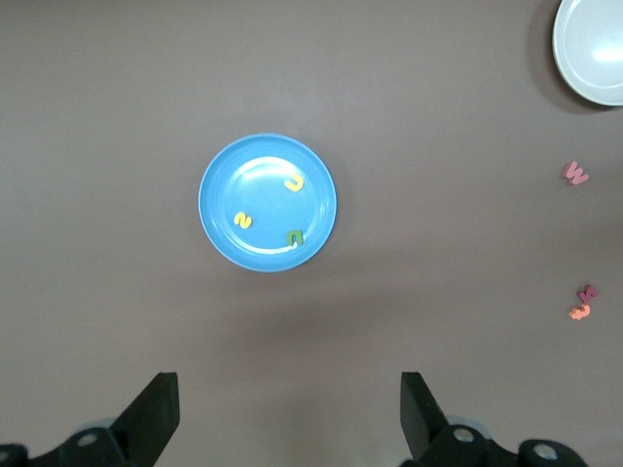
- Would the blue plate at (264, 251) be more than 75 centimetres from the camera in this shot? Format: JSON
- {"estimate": false}
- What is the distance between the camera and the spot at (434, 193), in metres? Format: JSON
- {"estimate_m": 0.565}
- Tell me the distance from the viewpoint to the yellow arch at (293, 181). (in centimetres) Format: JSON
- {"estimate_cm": 55.2}
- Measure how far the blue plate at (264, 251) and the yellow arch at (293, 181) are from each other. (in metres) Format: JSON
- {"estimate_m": 0.113}
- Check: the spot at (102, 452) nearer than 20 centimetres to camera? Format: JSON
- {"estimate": true}
